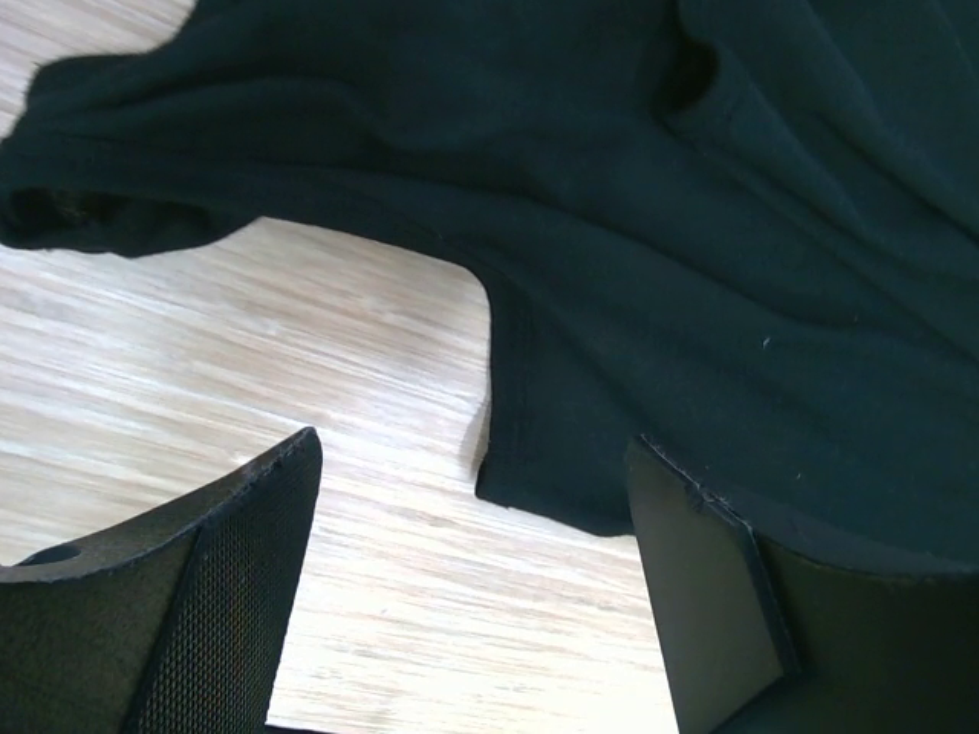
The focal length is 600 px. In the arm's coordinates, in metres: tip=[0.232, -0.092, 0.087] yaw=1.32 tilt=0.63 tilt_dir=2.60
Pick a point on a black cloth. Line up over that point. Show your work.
Black cloth: at (709, 207)
Where the gripper would land: (437, 364)
Gap right in the image ≈ 0.100 m
Gap up in the image ≈ 0.057 m
Image right, in the arm's axes = (cos(yaw), sin(yaw)) = (cos(1.32), sin(1.32)) = (0.248, 0.969)
Image up, in the arm's axes = (-sin(yaw), cos(yaw)) = (-0.969, 0.248)
Move = gap right * image right + gap up * image up = 0.100 * (0.248, 0.969) + 0.057 * (-0.969, 0.248) = (-0.030, 0.111) m
Goal = tip + move = (0.232, -0.092) + (-0.030, 0.111) = (0.202, 0.019) m
Distance to move = sqrt((-0.030)^2 + 0.111^2) = 0.115 m
Lined up already (within 0.02 m)? 0.115 >= 0.02, so no
